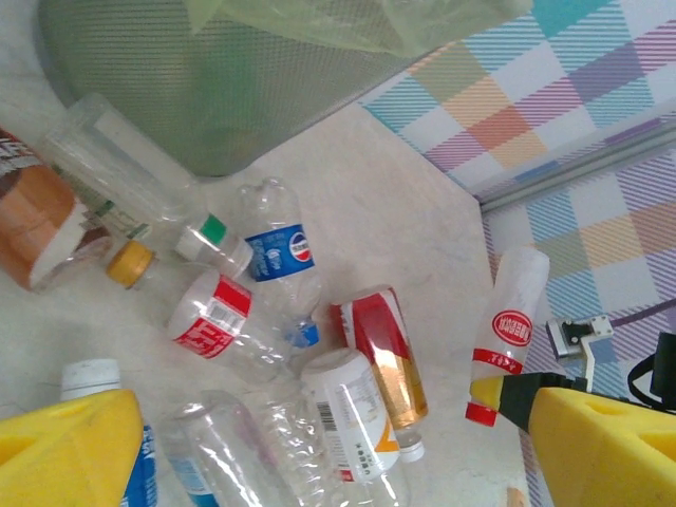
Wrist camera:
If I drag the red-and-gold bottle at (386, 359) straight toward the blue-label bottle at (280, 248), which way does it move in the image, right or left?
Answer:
Left
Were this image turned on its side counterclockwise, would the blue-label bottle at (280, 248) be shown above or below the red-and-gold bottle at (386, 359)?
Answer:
Below
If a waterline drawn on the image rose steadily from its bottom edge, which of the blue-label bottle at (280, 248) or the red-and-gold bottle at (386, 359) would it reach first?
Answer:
The red-and-gold bottle
